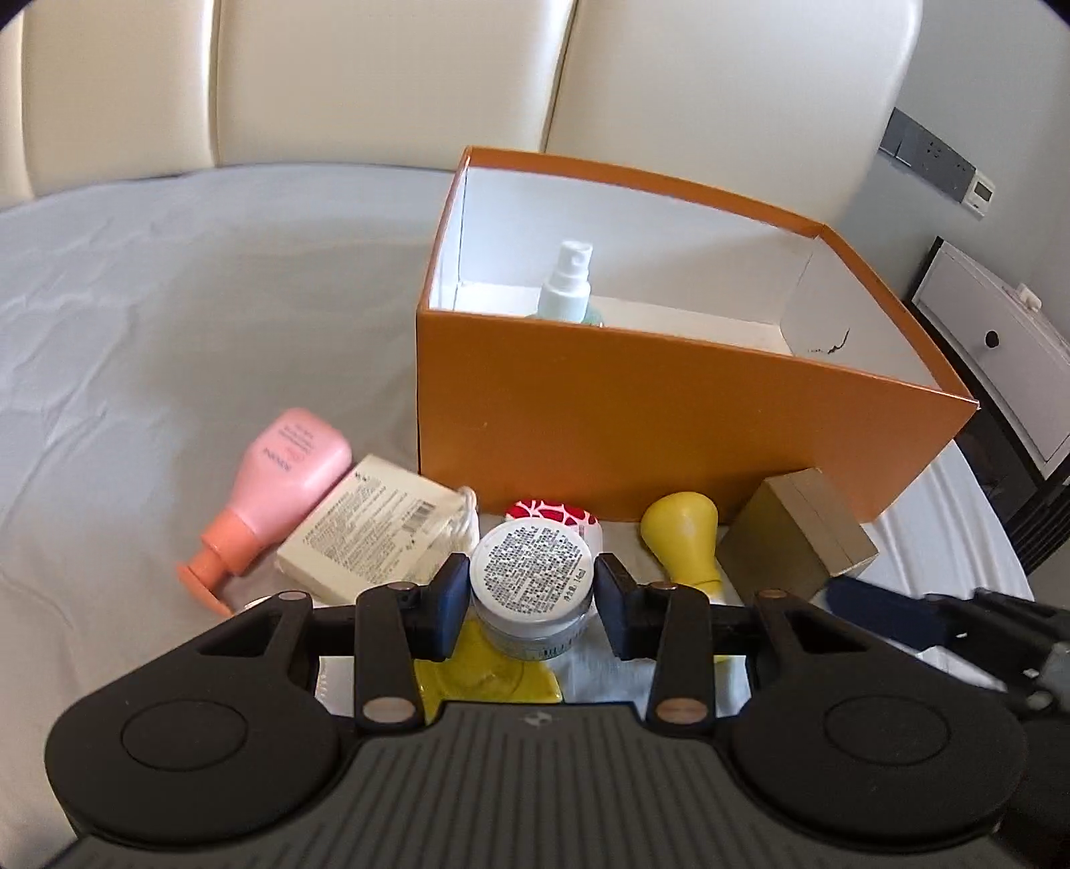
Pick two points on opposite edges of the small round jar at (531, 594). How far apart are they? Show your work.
True size ≈ 4.3 cm
Opposite edges: (531, 518), (531, 660)
Apparent size = 660 − 518 = 142 px
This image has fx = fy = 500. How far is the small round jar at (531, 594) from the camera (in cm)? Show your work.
Depth = focal length × true size ÷ apparent size = 500 × 4.3 ÷ 142 = 15.1 cm
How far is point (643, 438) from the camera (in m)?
0.20
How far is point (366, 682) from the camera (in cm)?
6.4
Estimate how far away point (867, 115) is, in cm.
43.7
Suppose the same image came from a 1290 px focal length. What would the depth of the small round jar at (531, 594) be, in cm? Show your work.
Depth = focal length × true size ÷ apparent size = 1290 × 4.3 ÷ 142 = 39.1 cm
